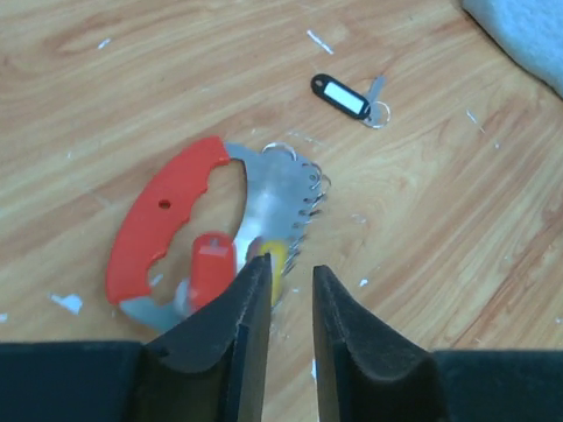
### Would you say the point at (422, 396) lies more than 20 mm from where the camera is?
yes

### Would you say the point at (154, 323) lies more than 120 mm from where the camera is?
yes

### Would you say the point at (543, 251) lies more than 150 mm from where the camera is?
yes

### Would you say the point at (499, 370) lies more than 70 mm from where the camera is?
no

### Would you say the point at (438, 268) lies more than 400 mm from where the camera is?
no

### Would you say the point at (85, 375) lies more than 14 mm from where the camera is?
yes

